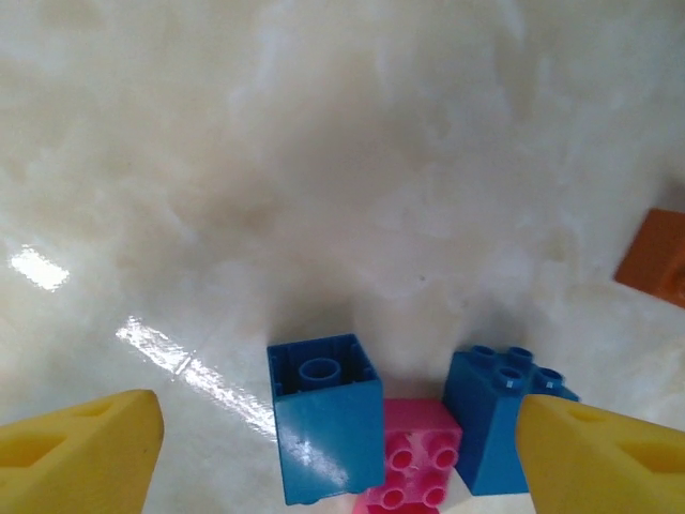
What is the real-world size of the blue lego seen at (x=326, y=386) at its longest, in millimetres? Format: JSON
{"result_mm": 48}
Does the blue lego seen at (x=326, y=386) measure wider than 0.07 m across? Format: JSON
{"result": false}
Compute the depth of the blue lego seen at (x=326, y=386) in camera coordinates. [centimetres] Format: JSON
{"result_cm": 12.4}
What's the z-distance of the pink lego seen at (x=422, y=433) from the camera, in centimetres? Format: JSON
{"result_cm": 14.5}
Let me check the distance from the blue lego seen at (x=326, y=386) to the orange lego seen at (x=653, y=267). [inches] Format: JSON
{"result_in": 5.1}
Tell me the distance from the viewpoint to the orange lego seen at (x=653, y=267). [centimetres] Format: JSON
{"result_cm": 15.4}
